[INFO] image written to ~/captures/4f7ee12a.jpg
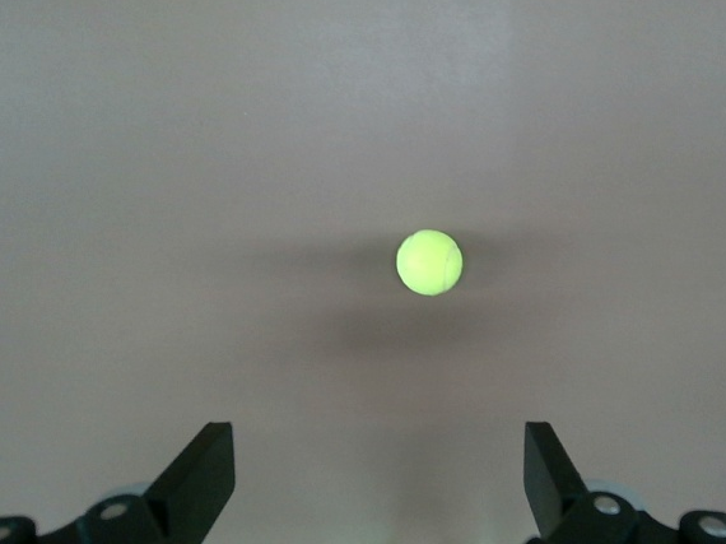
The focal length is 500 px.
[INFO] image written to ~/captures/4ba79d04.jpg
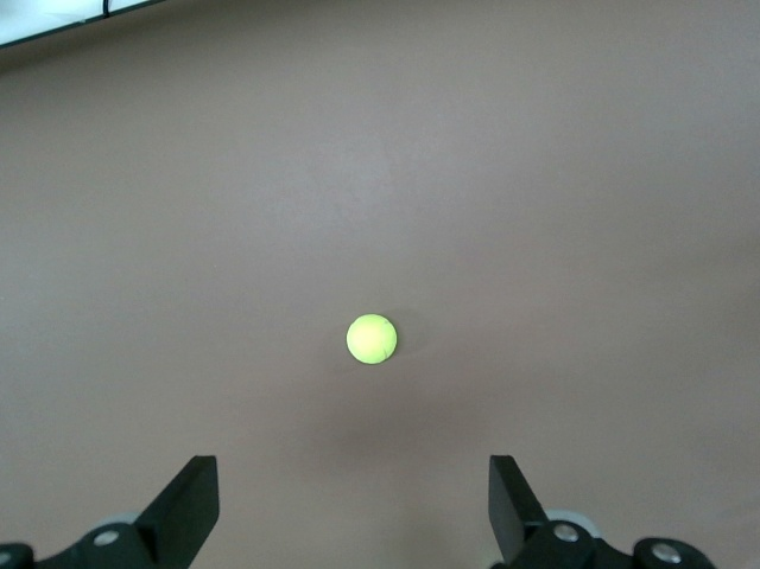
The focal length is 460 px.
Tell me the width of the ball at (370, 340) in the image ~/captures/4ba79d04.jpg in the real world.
To grasp the ball at (370, 340) in the image ~/captures/4ba79d04.jpg, the gripper must open about 6.7 cm.
